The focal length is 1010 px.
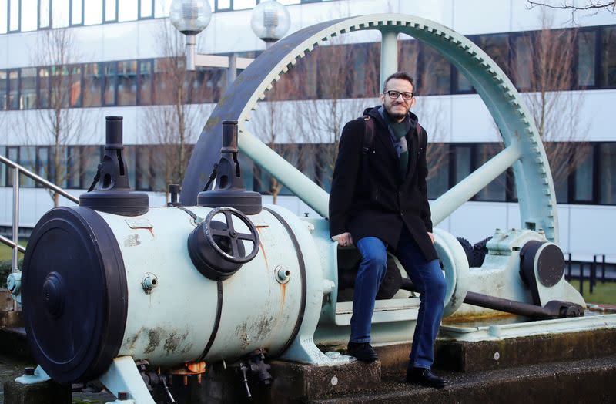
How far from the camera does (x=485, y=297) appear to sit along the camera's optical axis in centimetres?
706

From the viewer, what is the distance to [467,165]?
2400 cm

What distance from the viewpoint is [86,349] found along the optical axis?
15.9 ft

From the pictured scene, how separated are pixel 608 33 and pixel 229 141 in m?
18.0

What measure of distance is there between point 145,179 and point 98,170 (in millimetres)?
24709

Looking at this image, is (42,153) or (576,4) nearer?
(576,4)

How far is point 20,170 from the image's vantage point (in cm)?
947

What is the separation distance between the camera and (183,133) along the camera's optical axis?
25938 mm

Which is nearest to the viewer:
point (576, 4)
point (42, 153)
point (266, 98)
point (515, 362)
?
point (515, 362)

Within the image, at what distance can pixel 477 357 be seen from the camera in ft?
21.3

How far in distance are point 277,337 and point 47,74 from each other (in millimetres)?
25941

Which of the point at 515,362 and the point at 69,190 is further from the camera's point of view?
the point at 69,190

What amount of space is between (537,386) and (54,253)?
10.4 ft

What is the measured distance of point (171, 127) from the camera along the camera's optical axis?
2658 cm

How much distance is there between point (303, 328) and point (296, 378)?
0.30 meters

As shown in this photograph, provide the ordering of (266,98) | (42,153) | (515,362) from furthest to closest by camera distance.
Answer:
(42,153), (266,98), (515,362)

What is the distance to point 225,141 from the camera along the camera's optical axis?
559 centimetres

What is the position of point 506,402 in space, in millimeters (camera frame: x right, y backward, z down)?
(1215, -6195, 1230)

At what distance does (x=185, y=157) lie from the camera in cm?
2564

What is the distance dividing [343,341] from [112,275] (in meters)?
2.01

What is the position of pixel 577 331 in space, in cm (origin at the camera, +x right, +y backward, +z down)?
(191, -719, 92)

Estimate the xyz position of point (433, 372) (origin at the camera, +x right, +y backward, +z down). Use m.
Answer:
(0.79, -6.38, 1.08)

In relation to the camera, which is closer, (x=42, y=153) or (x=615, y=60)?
(x=615, y=60)
